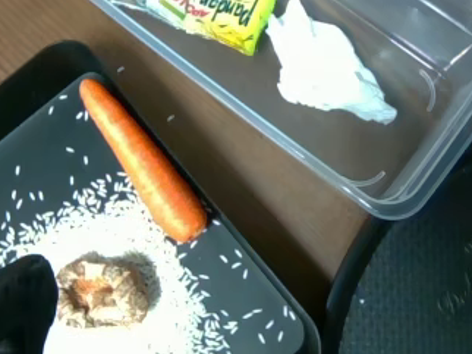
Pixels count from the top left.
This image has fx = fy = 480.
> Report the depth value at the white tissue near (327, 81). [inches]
12.4 inches.
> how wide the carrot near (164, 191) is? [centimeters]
2.7 centimeters.
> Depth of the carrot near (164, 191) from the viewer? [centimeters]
31.1 centimeters.
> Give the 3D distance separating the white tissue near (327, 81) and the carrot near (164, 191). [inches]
5.1 inches.
